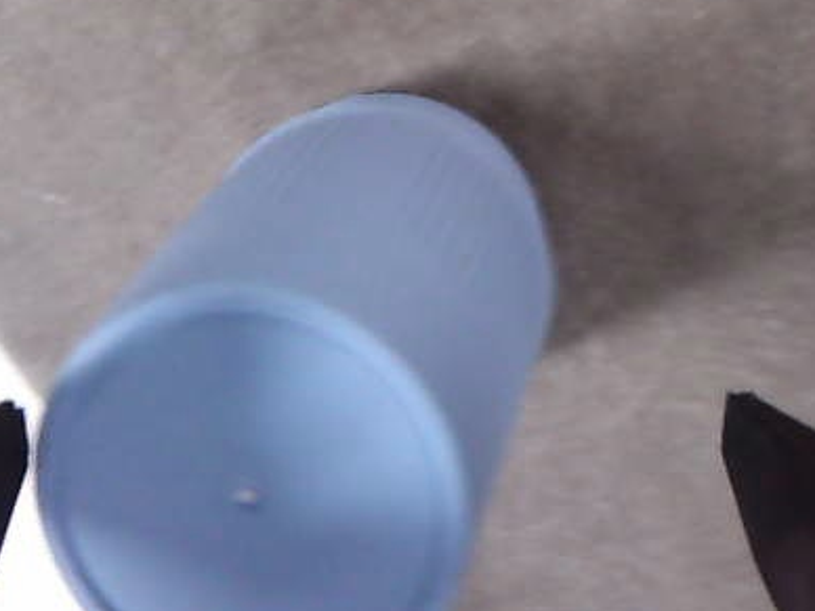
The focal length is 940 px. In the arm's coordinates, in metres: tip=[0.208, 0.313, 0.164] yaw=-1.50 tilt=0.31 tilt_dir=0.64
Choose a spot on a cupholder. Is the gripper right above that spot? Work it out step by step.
Cupholder: at (337, 267)
Spot straight below the gripper: (381, 428)
Offset right in the picture ≈ -0.007 m
Offset up in the picture ≈ 0.020 m
Picture right, in the arm's axes = (cos(yaw), sin(yaw)) = (cos(-1.50), sin(-1.50)) = (0.071, -0.997)
Picture up, in the arm's axes = (-sin(yaw), cos(yaw)) = (0.997, 0.071)
Move = offset right · picture right + offset up · picture up = -0.007 · (0.071, -0.997) + 0.020 · (0.997, 0.071) = (0.019, 0.008) m
New position = tip + move = (0.208, 0.313) + (0.019, 0.008) = (0.227, 0.321) m
Length of the move = √(0.019² + 0.008²) = 0.021 m
Lined up (within 0.02 m)? 0.021 ≥ 0.02, so no
